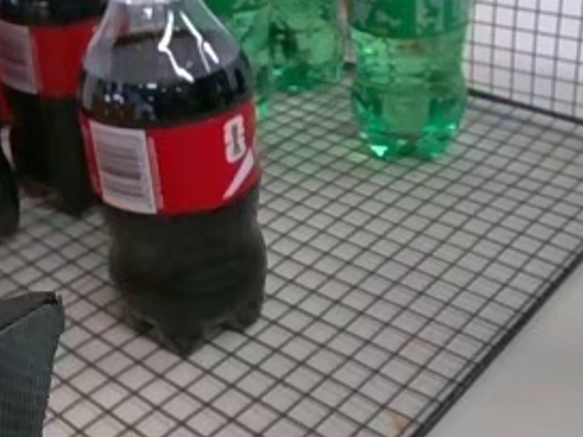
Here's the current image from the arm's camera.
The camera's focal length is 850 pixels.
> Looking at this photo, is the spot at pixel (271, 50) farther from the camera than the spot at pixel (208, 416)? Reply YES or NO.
YES
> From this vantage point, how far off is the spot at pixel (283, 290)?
~35.4 cm
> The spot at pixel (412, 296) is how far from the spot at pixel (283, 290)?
~5.3 cm
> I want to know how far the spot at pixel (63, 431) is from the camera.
~28.9 cm
